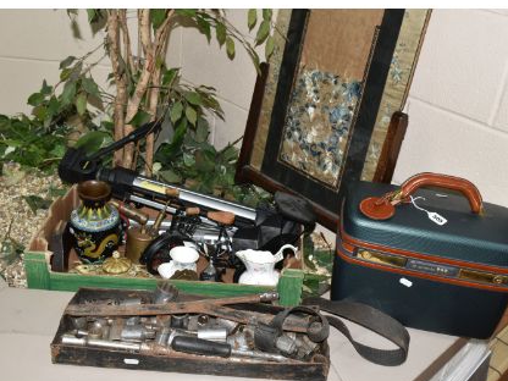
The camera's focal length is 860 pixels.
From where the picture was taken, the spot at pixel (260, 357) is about 1.41 m away.
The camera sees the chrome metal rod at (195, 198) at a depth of 1.66 m.
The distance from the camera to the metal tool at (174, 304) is 1.41 m.
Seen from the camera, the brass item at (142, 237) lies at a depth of 1.60 m.
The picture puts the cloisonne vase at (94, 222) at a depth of 1.56 m.
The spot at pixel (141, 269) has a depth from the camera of 1.58 m.
